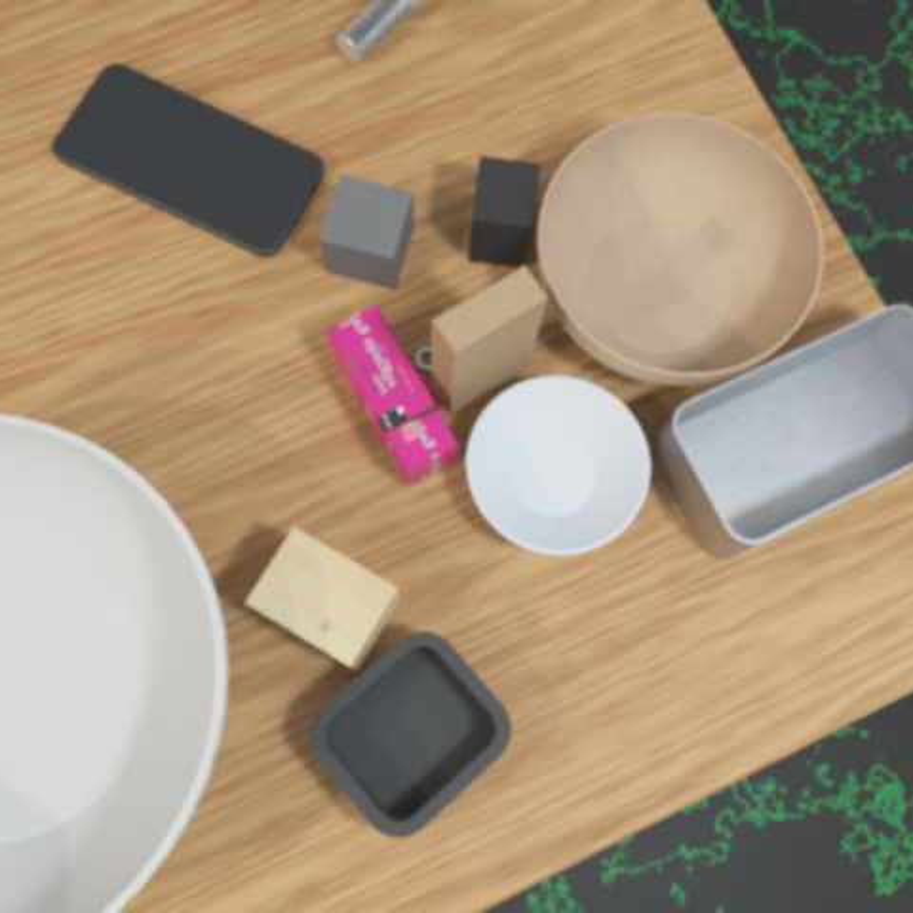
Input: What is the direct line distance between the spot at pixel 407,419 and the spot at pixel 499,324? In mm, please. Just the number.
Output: 83
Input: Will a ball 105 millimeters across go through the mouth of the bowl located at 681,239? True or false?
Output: true
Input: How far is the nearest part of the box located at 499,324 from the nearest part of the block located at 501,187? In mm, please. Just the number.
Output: 47
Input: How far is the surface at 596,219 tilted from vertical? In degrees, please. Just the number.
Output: 54
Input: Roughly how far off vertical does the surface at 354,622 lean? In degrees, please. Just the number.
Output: 90
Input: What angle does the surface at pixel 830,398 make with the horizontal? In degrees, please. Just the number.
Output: 0
